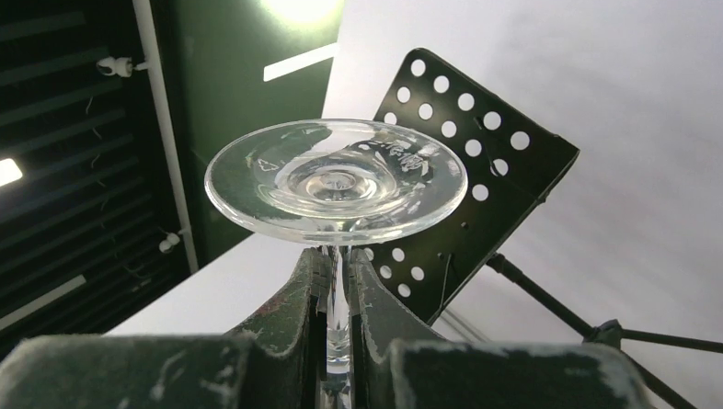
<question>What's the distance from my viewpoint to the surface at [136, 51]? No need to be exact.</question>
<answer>5 feet.</answer>
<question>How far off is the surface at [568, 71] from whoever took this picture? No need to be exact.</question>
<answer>2 feet.</answer>
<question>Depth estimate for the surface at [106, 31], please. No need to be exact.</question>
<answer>5 feet.</answer>
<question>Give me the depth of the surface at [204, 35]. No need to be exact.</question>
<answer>5 feet.</answer>
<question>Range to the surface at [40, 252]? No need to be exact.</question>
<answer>6 feet.</answer>
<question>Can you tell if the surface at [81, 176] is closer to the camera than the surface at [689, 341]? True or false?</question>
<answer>False.</answer>
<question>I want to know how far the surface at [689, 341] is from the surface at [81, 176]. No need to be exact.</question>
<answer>7 feet.</answer>
